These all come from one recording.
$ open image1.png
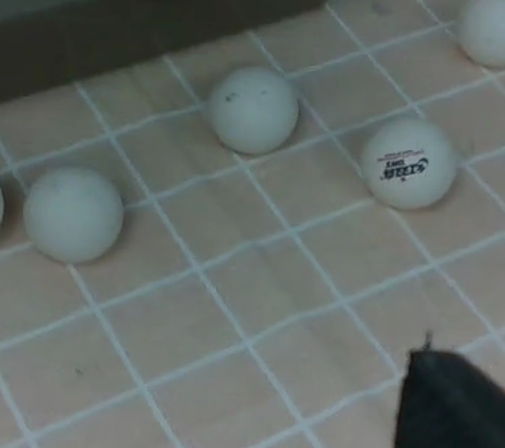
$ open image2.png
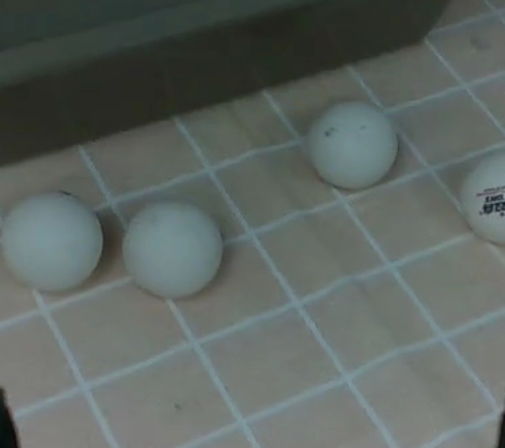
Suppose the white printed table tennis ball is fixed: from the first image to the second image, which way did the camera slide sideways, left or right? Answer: left
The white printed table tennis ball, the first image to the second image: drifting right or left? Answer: right
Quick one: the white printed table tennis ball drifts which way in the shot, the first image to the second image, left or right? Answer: right
